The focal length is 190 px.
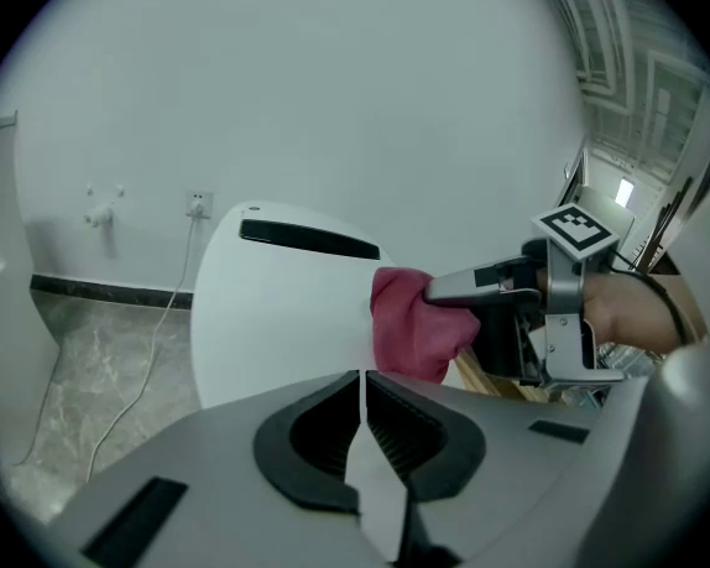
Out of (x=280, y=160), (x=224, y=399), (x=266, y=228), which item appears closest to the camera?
(x=224, y=399)

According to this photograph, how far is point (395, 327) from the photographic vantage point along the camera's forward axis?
17.6 cm

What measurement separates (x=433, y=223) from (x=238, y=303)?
2.819 ft

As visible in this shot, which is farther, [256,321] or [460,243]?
[460,243]

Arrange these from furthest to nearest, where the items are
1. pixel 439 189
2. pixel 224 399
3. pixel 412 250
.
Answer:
pixel 412 250
pixel 439 189
pixel 224 399

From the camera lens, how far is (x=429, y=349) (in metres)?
0.157

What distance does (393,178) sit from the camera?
2.041 feet

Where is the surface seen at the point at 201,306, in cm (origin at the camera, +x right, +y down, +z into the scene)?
(-17.2, 2.5, 17.5)

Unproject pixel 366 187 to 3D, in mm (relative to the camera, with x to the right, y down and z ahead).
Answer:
(40, -340, 612)

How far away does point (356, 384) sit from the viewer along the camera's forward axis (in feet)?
0.324

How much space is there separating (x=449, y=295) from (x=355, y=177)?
0.563 meters

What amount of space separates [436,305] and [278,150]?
0.570 meters

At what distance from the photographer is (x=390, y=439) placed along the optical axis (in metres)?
0.082

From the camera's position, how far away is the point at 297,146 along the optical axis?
1.505ft

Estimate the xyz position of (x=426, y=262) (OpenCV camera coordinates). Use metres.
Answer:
(0.389, -0.116, 0.978)

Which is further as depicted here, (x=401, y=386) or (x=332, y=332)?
(x=332, y=332)

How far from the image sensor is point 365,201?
0.643m

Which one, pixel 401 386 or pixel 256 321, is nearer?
pixel 401 386

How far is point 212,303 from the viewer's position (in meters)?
0.184

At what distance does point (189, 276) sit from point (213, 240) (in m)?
0.491

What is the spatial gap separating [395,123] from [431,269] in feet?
2.497

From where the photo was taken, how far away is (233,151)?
401 mm

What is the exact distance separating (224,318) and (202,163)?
0.510 metres
